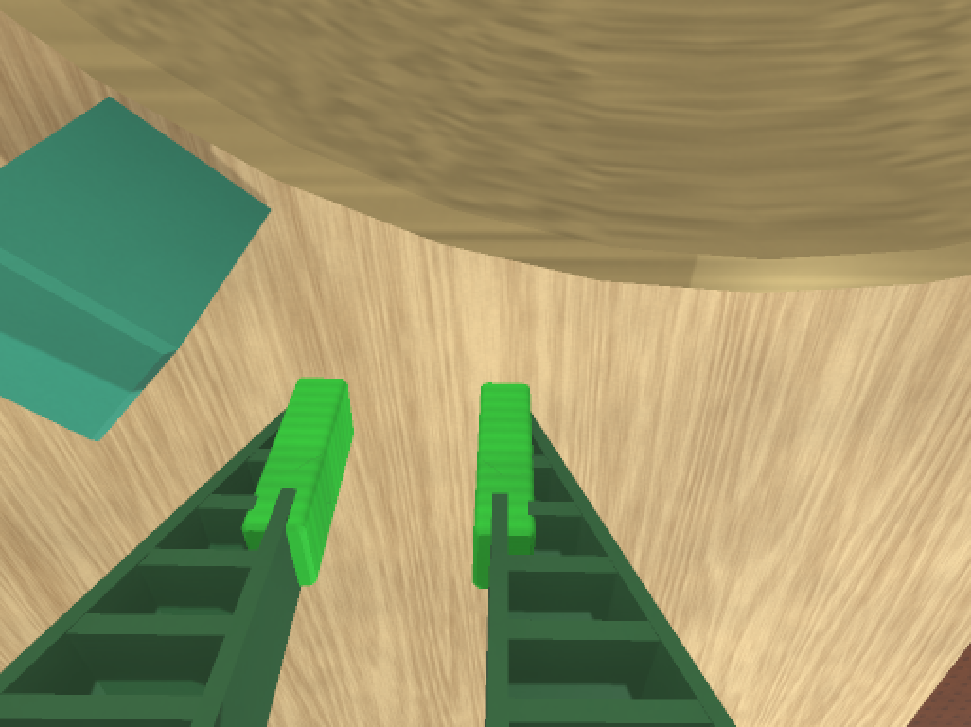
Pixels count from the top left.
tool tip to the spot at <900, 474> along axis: 2.6 cm
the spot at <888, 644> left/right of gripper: right
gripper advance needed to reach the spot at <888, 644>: 2.5 cm
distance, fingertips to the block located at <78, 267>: 4.4 cm
